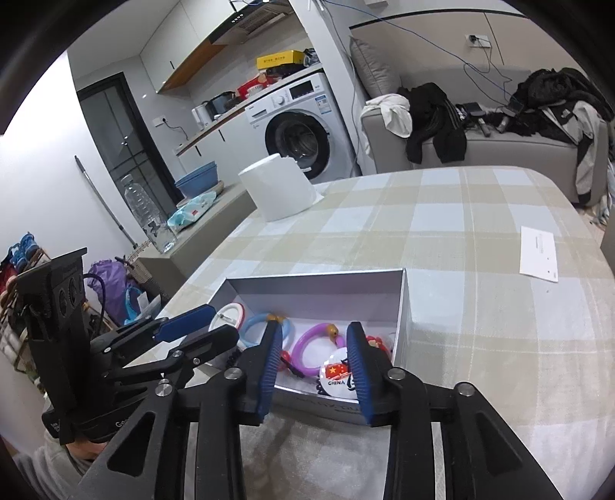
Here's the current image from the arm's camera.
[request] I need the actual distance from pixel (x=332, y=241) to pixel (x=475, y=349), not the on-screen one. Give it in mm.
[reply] 241 millimeters
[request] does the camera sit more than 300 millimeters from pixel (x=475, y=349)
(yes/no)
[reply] No
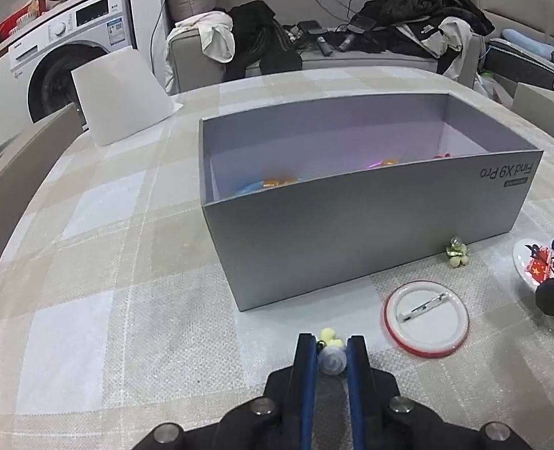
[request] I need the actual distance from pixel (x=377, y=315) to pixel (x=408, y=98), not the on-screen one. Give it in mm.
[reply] 155 millimeters
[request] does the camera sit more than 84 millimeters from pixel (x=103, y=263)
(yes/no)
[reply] Yes
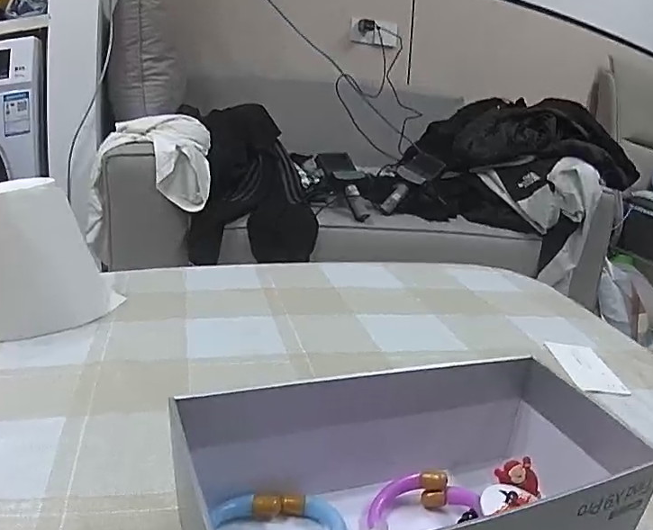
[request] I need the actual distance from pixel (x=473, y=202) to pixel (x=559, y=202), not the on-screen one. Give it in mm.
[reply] 236 millimeters
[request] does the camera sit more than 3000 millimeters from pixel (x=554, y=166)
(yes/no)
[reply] No
